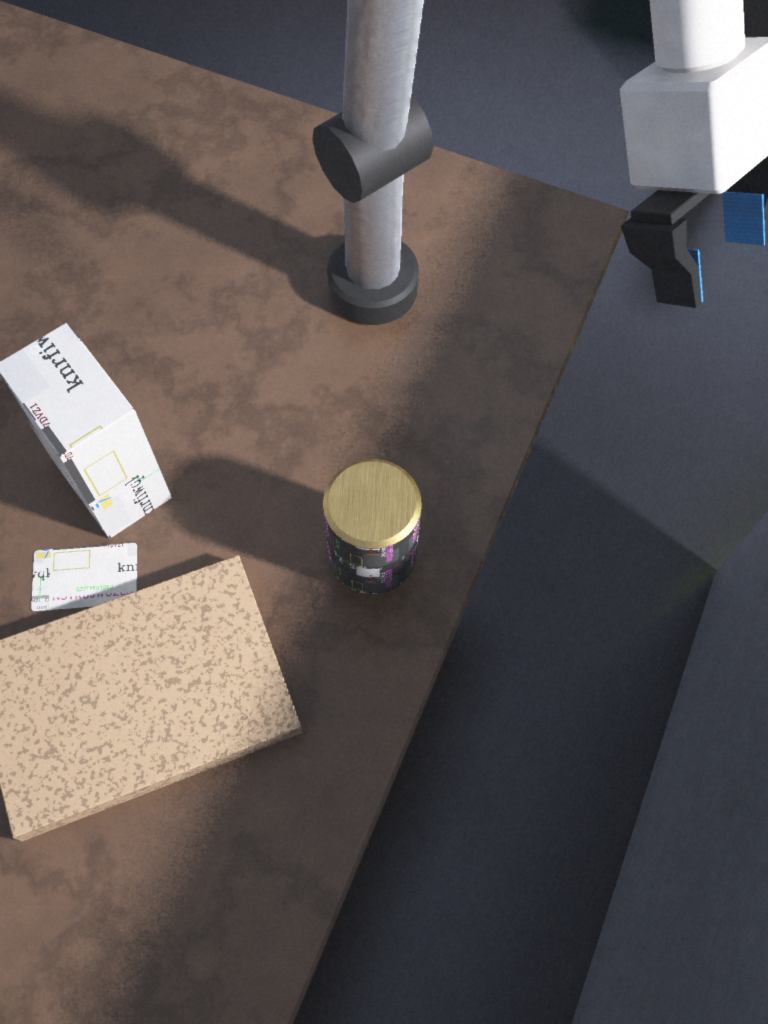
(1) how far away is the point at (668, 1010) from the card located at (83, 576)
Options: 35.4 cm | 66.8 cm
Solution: 66.8 cm
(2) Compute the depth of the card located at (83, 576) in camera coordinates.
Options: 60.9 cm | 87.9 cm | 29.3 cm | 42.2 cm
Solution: 87.9 cm
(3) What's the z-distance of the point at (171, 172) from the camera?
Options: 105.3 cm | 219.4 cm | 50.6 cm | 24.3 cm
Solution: 105.3 cm
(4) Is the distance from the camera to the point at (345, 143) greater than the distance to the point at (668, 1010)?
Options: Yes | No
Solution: No
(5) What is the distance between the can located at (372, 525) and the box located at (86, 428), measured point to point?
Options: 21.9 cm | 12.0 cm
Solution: 21.9 cm
